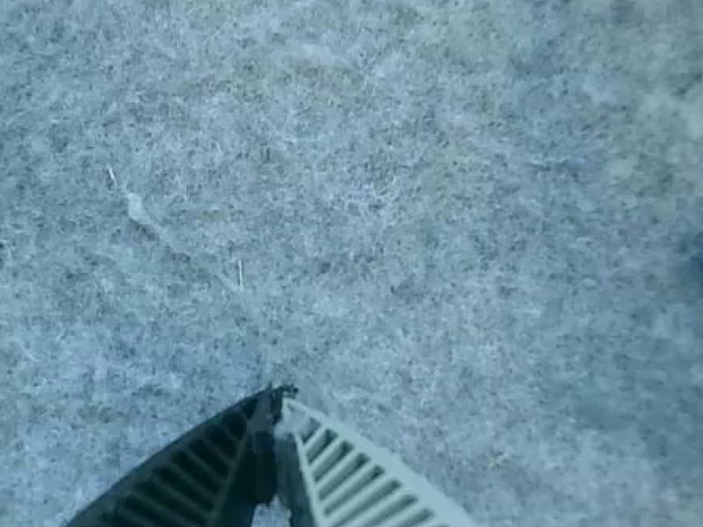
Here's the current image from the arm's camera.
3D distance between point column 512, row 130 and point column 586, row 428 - 2.4 inches.
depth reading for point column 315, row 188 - 5.9 inches.
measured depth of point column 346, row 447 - 4.5 inches.
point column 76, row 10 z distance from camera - 6.4 inches.
